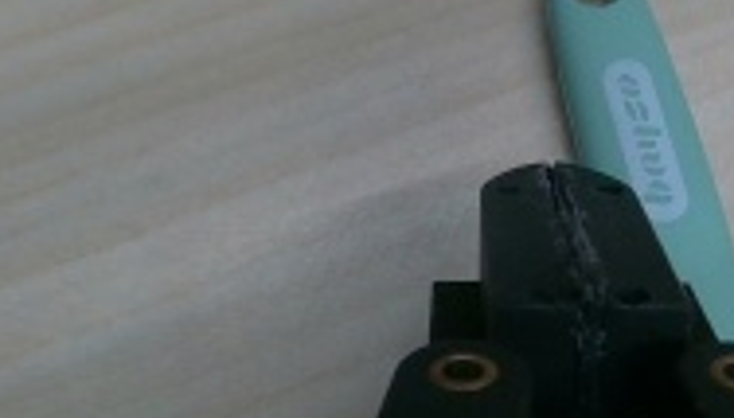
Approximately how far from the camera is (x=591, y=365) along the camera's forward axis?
7.6cm

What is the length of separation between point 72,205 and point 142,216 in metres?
0.011

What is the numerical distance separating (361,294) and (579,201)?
1.63 inches

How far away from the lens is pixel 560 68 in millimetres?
129

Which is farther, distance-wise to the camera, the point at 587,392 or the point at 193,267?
the point at 193,267

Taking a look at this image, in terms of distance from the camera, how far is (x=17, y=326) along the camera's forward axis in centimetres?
12.8

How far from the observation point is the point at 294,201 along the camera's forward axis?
129mm

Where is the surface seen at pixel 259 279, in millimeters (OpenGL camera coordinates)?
(-15, -10, -126)

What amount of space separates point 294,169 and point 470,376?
6.4cm

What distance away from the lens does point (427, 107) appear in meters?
0.131

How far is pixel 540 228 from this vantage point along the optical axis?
8.8 centimetres

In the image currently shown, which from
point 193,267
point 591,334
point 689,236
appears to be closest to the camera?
point 591,334

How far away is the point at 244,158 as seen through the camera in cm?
13.2

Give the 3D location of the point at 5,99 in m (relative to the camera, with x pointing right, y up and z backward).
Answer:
(-0.055, 0.017, -0.140)

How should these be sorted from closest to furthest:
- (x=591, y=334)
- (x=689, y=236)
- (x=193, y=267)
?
(x=591, y=334) → (x=689, y=236) → (x=193, y=267)

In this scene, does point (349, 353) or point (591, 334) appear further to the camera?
point (349, 353)

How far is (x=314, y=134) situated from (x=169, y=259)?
0.028 metres

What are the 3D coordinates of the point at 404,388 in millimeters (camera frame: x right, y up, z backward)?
(3, -15, -71)

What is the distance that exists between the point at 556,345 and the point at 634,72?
6.2 cm

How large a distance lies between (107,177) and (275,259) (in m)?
0.029

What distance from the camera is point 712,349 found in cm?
7.3

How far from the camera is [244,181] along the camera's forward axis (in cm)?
13.1
